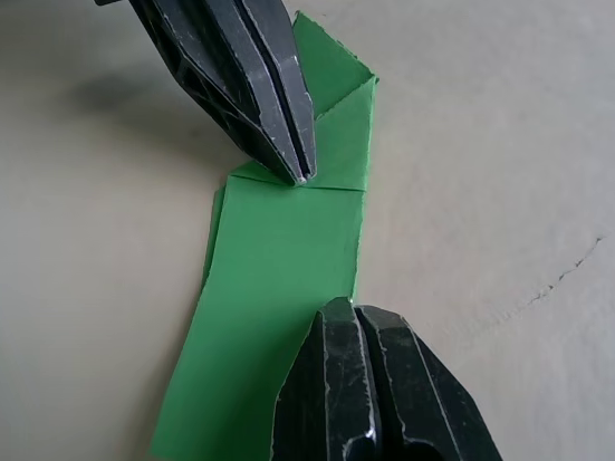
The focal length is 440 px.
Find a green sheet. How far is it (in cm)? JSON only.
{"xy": [282, 255], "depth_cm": 11.4}
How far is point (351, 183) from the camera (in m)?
0.122
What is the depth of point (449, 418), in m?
0.062
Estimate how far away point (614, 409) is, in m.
0.095
